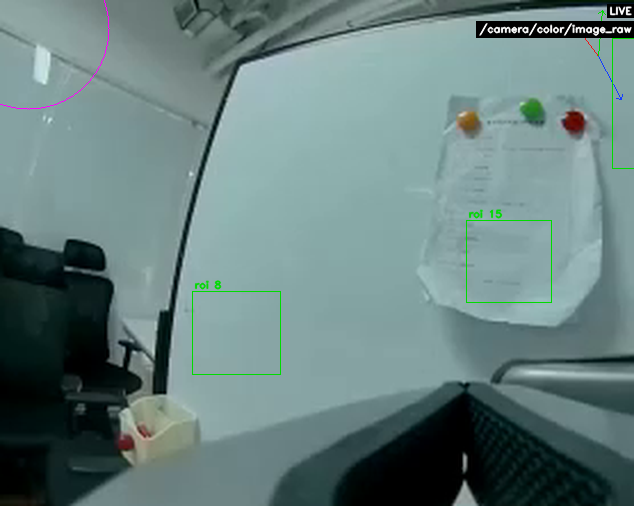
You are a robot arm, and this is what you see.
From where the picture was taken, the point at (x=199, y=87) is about 2830 mm away.
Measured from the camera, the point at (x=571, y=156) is 310 mm away.
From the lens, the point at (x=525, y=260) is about 325 mm away.
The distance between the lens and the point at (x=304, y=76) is 619 mm.
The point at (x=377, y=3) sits 1612 mm from the camera.
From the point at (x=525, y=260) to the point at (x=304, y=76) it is 519 mm.
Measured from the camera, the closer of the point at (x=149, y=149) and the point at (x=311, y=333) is the point at (x=311, y=333).
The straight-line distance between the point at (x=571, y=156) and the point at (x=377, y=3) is 1807 mm.
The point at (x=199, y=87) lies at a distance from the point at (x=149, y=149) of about 653 mm.
